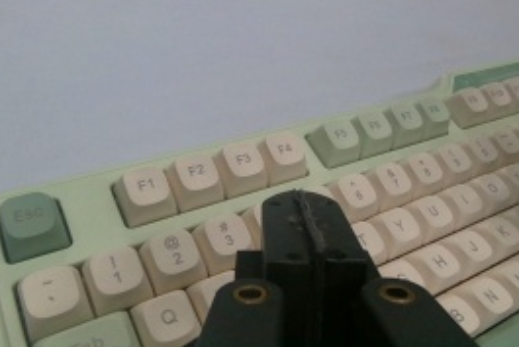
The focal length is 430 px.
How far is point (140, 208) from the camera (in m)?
0.14
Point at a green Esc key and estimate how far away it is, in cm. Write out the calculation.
Position in the image: (34, 236)
Edges: (22, 194), (40, 254)
Size in the image = √((40 - 22)² + (254 - 194)²) = 63 px
Real size ≈ 1.9 cm
Depth = focal length × real size / size in the image = 430 × 1.9 / 63 = 13.0 cm
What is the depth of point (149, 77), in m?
0.24
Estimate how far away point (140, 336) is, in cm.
12.5
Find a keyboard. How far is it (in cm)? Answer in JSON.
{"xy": [104, 246], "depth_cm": 14.0}
